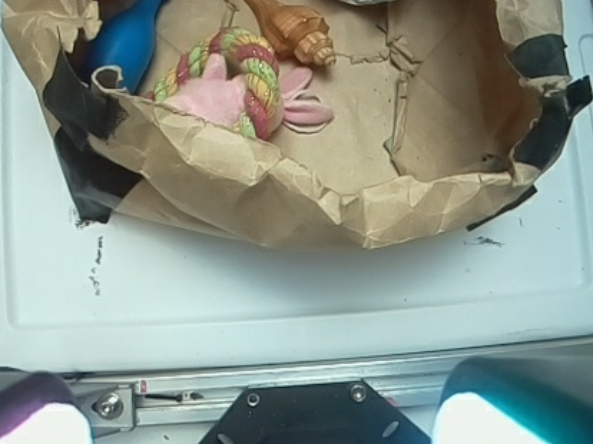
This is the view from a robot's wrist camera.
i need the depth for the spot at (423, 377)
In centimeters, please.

about 29.1 cm

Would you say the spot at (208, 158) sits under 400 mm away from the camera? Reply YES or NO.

YES

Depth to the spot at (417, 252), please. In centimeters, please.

about 29.7 cm

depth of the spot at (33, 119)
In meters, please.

about 0.282 m

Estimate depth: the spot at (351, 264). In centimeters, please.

about 29.2 cm

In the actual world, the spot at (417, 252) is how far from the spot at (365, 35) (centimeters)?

about 14.1 cm

